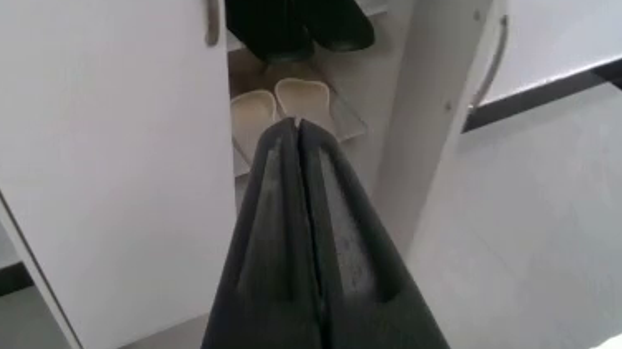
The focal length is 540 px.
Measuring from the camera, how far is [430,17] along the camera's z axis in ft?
2.080

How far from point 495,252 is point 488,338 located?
0.187 metres

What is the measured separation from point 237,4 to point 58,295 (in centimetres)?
41.6

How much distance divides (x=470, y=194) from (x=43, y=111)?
3.241 feet

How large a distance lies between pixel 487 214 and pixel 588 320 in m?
0.269

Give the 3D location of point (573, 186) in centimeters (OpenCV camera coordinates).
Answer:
(58.0, 2.5, 129.3)

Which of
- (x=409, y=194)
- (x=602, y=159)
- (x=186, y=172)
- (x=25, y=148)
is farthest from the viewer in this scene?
(x=602, y=159)

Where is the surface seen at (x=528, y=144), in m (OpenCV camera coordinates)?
(0.514, -0.072, 1.369)

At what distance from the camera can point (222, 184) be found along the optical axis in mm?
666

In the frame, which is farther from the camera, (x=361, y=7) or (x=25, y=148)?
(x=361, y=7)

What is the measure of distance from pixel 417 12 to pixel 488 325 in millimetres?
656

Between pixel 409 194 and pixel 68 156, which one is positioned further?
pixel 409 194

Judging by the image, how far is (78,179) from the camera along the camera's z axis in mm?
538

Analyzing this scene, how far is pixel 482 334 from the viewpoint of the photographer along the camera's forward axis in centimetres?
105.2

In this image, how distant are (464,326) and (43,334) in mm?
782

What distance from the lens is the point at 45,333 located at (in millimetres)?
982

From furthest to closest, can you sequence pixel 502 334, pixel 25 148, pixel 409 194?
pixel 502 334
pixel 409 194
pixel 25 148

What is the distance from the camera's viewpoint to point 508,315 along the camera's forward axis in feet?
3.548

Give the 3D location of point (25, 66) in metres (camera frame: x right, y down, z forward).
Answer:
(-0.233, -0.088, 0.423)

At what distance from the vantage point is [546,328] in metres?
1.077

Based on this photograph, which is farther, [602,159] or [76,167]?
[602,159]

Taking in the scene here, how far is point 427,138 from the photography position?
723 millimetres

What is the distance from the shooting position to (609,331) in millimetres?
1090
